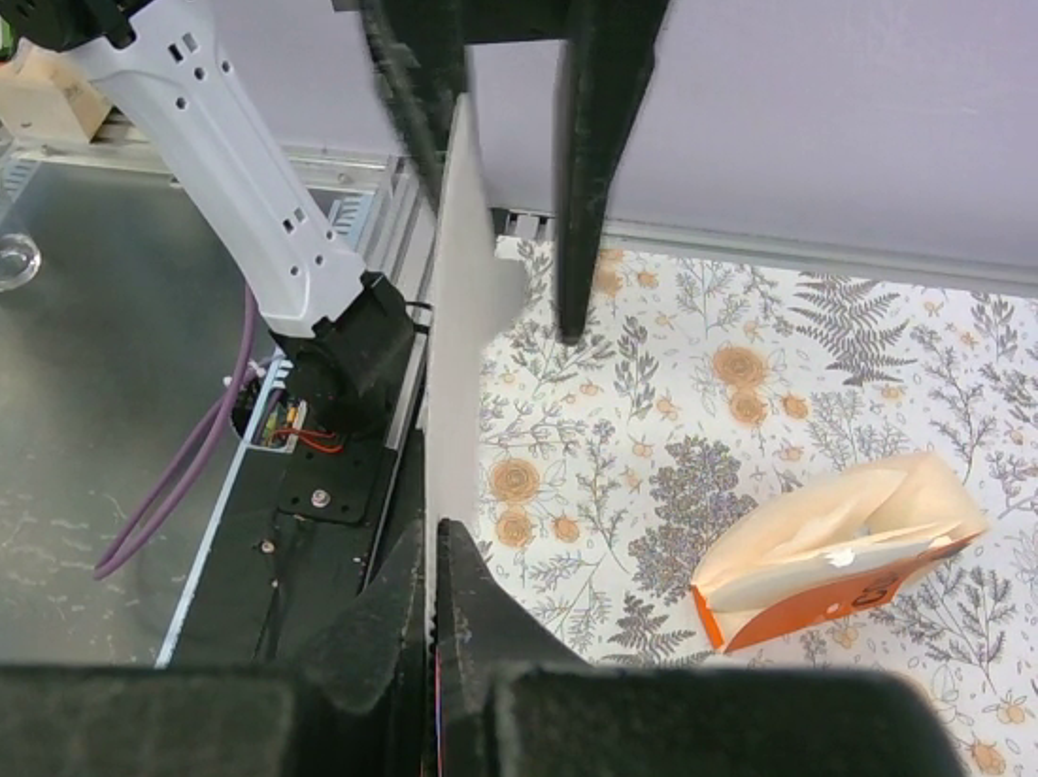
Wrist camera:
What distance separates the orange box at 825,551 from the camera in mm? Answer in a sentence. It's 414 mm away.
